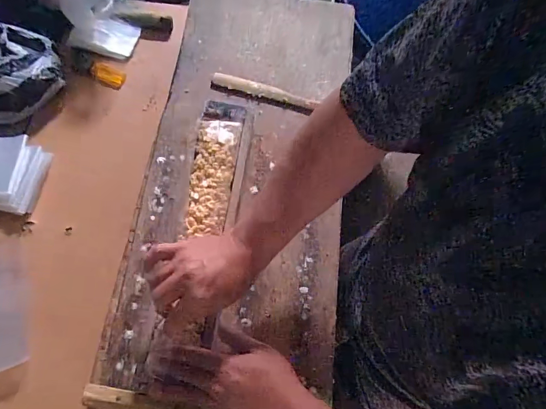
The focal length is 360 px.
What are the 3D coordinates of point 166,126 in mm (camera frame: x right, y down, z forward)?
(-177, -126, 590)

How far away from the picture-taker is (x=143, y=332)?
0.465 meters

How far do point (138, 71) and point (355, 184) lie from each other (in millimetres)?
489

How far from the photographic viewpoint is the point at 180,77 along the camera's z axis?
24.92 inches

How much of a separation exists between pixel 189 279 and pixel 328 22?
558 millimetres

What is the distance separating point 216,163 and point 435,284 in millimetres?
332

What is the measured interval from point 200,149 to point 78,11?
38.8cm

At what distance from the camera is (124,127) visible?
0.634m

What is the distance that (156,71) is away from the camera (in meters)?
0.690

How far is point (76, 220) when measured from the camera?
0.551 meters

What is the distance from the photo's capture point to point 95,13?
0.674 meters

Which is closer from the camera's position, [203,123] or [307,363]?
[307,363]

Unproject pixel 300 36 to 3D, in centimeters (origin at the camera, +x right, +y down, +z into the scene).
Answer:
(4.4, -29.7, 69.3)

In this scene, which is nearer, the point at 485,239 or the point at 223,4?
the point at 485,239

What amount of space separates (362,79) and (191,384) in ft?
1.225

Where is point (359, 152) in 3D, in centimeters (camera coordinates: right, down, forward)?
(9.5, -5.7, 43.7)

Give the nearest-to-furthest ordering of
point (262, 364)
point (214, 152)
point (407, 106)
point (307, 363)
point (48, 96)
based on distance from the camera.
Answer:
point (407, 106)
point (262, 364)
point (307, 363)
point (214, 152)
point (48, 96)

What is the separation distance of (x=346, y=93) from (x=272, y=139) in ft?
0.759

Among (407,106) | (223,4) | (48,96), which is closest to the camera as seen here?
(407,106)

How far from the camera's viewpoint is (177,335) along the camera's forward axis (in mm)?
425

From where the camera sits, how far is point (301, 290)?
508mm

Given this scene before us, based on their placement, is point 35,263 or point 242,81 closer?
point 35,263

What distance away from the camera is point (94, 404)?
411mm
